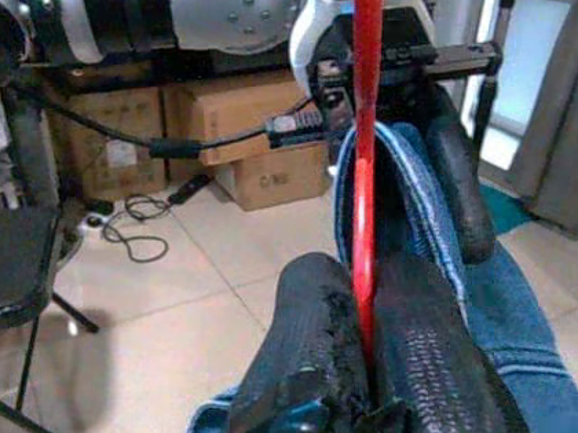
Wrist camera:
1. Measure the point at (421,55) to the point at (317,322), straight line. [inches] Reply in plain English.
Somewhere around 7.0 in.
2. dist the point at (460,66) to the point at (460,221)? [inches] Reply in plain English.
3.1 in or so.
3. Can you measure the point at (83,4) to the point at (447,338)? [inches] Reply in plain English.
Looks like 10.1 in.
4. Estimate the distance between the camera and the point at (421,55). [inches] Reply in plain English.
I'd estimate 8.7 in.
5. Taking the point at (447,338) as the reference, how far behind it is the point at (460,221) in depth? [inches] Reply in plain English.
It's 4.8 in farther away.
